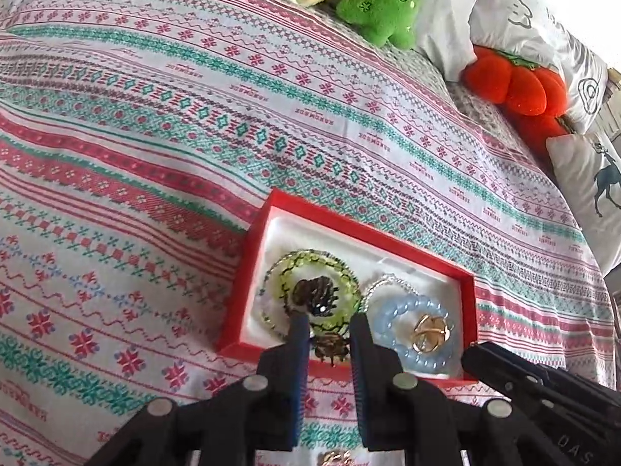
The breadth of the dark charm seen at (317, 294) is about 26mm.
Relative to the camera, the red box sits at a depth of 186mm.
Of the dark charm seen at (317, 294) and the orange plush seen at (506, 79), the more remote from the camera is the orange plush.
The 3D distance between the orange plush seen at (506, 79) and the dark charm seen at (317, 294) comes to 754mm.
